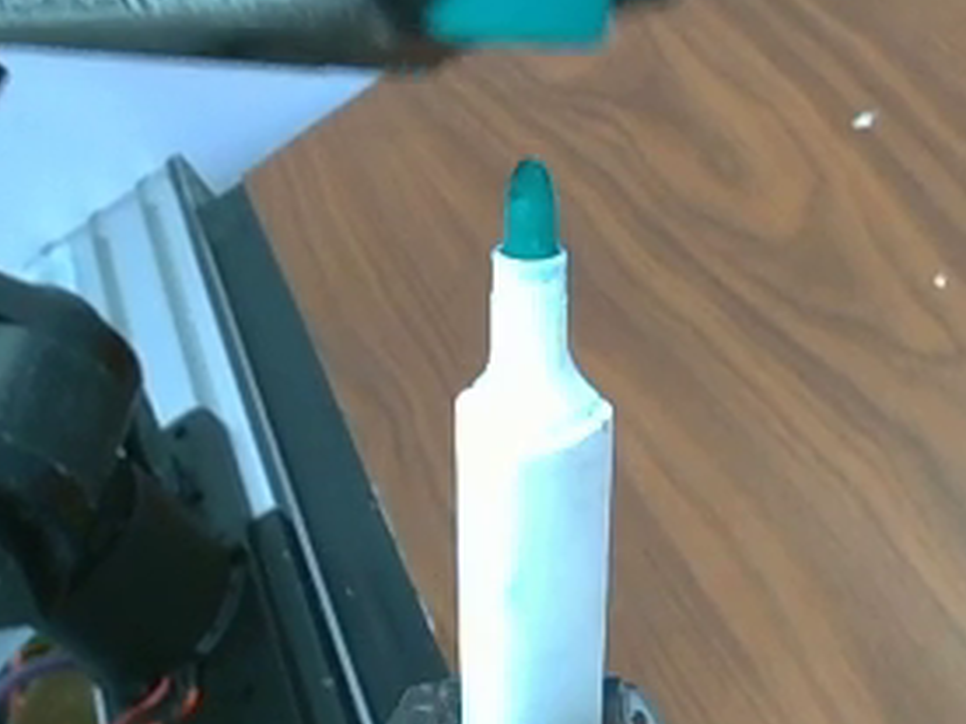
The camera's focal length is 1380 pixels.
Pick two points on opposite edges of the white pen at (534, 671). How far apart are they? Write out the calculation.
Physical span ≈ 1.2 cm
Endpoints: (460, 671), (603, 671)
Apparent span = 603 − 460 = 143 px
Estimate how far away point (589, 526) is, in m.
0.11
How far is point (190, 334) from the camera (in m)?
0.60
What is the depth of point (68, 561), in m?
0.40
